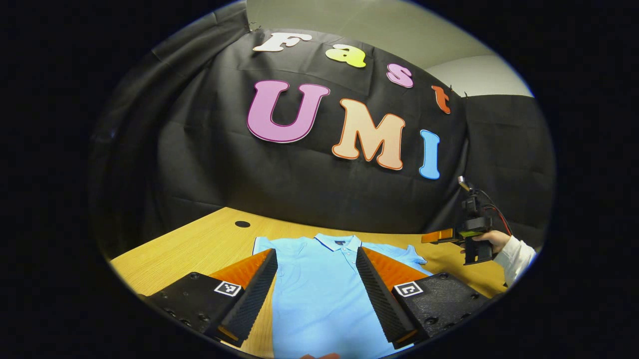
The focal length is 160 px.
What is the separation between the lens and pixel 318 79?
56.3cm

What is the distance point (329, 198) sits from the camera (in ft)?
2.091

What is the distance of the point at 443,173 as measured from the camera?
0.669m

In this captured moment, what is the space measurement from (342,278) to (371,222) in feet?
1.345

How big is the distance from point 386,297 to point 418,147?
0.781 metres

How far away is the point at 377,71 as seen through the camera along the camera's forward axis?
1.914ft

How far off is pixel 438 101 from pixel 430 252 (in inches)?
36.71

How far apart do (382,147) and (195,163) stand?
807mm

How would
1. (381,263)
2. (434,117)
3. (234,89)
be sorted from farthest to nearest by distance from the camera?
(434,117) → (234,89) → (381,263)

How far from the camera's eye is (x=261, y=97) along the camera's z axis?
1.783ft

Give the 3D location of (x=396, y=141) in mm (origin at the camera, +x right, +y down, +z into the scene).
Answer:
(339, -214, 626)

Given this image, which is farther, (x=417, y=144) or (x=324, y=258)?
(x=417, y=144)

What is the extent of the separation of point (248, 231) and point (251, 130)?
0.433m

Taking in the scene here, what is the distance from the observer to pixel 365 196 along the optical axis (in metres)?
0.652

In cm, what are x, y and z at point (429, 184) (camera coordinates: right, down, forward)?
(55.6, 0.2, 67.4)

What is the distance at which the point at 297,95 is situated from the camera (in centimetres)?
56.6

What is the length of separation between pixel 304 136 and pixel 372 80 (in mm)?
482

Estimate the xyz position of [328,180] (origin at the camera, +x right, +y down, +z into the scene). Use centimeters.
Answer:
(3.2, -1.6, 62.5)

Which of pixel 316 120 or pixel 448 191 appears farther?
pixel 448 191

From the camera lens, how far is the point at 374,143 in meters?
0.619

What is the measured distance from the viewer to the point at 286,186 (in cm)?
61.4

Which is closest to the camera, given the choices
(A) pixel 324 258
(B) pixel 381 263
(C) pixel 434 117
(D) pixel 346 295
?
(B) pixel 381 263

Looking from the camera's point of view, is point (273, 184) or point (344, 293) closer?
point (344, 293)
